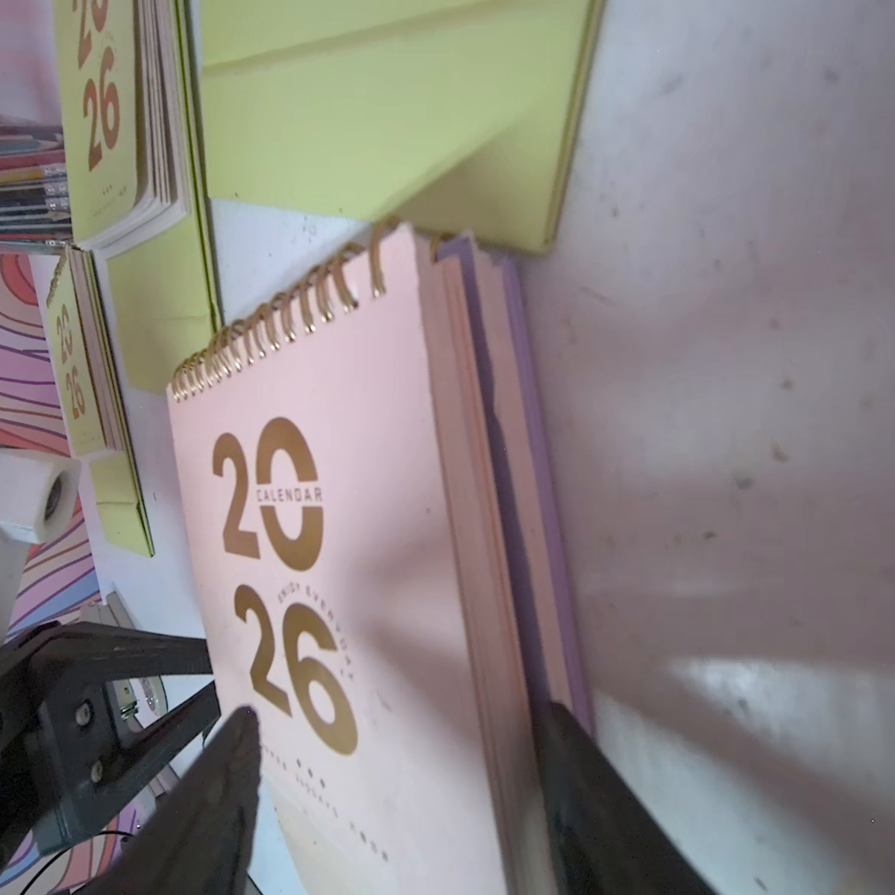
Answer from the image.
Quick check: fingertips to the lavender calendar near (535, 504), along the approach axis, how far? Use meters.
0.020
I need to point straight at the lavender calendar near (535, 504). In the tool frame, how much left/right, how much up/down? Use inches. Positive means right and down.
(+1.0, -1.4)
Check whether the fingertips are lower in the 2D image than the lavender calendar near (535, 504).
yes
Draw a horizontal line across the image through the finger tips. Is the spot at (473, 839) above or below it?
below
